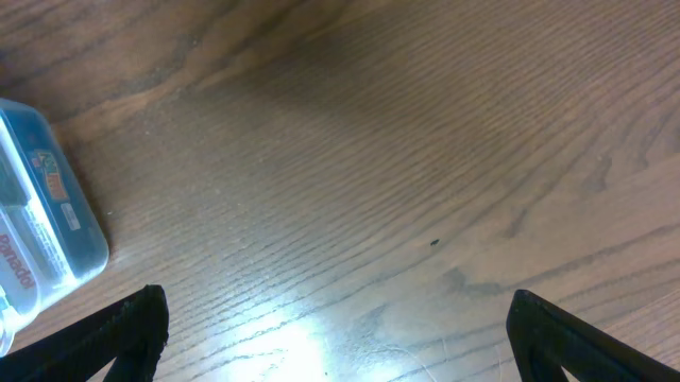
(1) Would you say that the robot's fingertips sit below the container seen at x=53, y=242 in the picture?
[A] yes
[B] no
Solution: A
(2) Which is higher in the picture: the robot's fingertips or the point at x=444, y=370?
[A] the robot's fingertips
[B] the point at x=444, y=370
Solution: A
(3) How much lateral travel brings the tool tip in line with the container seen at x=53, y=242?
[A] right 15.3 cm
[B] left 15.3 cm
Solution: B
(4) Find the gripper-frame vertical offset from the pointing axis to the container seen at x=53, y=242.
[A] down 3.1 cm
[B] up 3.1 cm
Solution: A
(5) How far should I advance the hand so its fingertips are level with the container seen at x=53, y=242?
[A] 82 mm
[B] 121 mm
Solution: A
